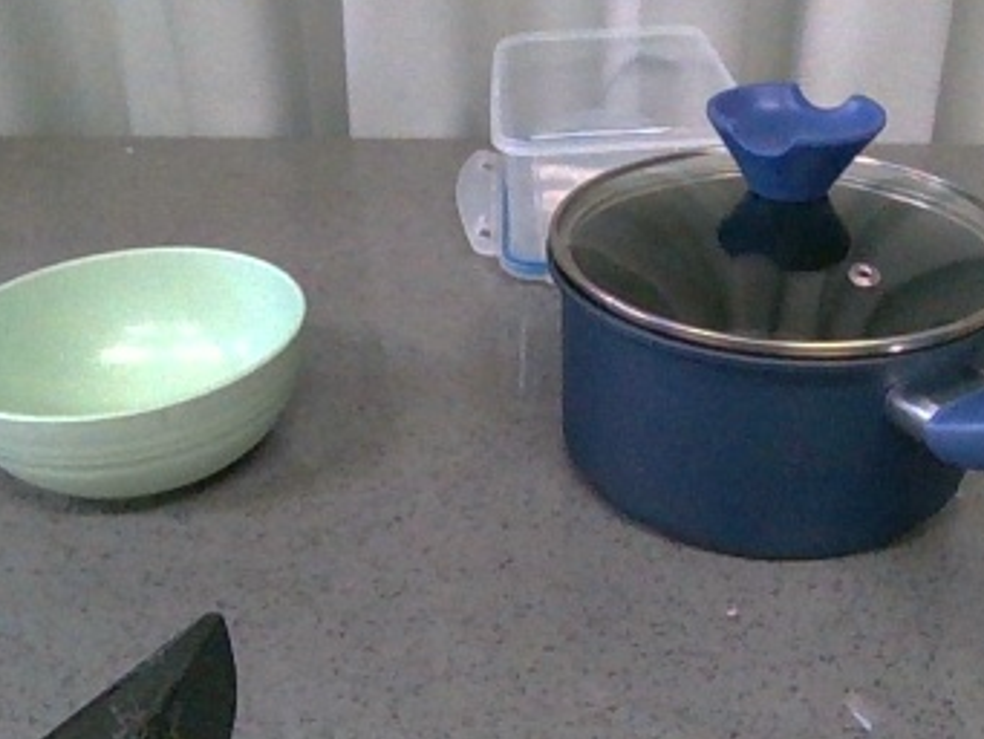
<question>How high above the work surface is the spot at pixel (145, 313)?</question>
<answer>3.2cm</answer>
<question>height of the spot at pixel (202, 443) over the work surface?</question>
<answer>3.2cm</answer>
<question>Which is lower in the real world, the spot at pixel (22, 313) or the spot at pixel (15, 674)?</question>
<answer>the spot at pixel (15, 674)</answer>
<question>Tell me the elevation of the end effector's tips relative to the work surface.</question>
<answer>18.8cm</answer>
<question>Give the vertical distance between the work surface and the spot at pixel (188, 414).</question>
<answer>4.8cm</answer>
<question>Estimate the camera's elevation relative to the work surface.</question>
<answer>25.9cm</answer>
